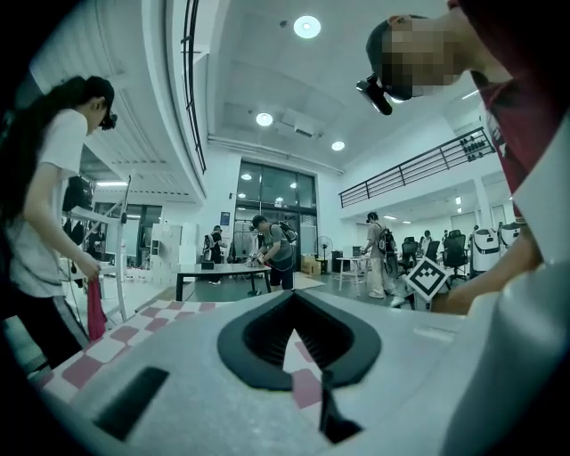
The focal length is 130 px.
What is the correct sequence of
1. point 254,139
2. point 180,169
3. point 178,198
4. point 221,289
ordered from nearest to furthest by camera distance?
point 180,169 < point 221,289 < point 178,198 < point 254,139

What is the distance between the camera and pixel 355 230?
22.115 ft

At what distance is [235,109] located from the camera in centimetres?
378.4

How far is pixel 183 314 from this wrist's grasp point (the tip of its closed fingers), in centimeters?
56.4

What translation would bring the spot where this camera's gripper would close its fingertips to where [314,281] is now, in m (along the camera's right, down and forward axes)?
(0.747, 1.610, 3.632)

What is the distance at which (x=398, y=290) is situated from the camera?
8.079 feet

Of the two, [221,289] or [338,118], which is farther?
[338,118]

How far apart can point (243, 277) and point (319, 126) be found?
591.0 centimetres

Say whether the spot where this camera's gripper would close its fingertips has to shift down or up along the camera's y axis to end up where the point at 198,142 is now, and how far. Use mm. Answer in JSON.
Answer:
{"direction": "up", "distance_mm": 2293}

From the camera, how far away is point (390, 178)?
13.818 feet

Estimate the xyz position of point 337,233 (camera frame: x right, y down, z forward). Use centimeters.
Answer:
(227.7, 39.1, 616.2)

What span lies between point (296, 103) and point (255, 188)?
3.554 meters

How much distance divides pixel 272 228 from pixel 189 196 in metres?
3.709

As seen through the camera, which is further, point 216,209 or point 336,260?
point 336,260

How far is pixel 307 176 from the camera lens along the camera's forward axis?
6.523 metres

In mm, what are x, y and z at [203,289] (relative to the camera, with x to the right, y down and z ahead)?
(-2024, 1503, 2682)

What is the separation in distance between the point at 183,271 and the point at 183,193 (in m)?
3.750

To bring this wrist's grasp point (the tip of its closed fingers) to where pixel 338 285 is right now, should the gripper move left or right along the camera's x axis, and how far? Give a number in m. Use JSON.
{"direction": "right", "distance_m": 1.338}

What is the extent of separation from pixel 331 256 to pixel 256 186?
4.286 metres

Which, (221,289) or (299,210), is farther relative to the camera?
(299,210)

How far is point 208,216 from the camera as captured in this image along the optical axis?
4.015 metres

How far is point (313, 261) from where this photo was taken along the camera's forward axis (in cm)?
491.0

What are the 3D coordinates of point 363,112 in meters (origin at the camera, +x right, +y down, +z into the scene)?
(2.786, -4.231, 3.734)

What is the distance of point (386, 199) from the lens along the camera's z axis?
4.285 m

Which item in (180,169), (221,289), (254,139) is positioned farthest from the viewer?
(254,139)

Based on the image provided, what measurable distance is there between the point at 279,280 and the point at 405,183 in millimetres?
5067

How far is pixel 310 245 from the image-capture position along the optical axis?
5.809 m
